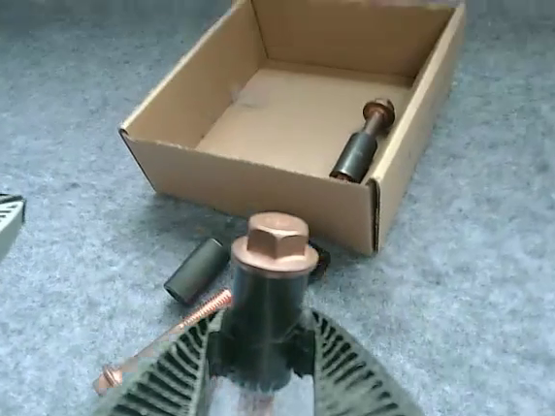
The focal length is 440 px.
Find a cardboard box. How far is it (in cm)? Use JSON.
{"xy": [249, 185], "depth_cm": 22.4}
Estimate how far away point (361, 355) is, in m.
0.10
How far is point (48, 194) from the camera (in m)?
0.30
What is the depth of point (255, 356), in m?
0.10
